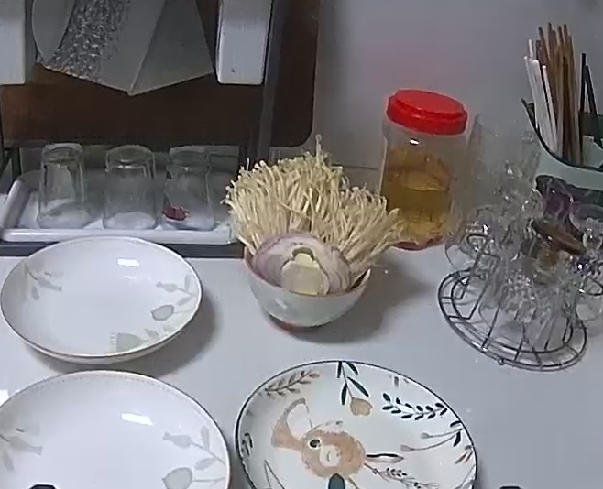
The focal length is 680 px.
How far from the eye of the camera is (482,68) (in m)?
0.812

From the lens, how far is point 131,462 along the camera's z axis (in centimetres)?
48.2

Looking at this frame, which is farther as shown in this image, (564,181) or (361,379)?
(564,181)

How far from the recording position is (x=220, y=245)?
2.429 feet

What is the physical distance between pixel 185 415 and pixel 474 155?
1.565ft

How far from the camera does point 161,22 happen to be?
0.612 metres

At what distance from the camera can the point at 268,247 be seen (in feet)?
1.956

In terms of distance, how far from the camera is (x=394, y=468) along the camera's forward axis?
20.05 inches

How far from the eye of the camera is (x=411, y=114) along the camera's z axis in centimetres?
75.2

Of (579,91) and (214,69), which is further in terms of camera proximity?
(579,91)

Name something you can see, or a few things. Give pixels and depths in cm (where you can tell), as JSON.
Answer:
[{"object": "floral plate", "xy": [356, 452], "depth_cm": 51.9}, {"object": "glass stand", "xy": [526, 291]}, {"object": "jar", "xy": [423, 165], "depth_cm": 77.6}]

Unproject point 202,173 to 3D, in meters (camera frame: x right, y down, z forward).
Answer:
(-0.107, -0.079, 0.745)

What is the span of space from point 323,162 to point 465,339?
22.7 cm

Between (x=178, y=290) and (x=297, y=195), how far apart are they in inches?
5.69

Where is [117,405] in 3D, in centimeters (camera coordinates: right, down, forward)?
(-14.3, 12.3, 50.8)

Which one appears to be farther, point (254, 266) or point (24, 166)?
point (24, 166)

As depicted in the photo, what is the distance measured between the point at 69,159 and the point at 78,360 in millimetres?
277

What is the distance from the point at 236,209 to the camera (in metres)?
0.650
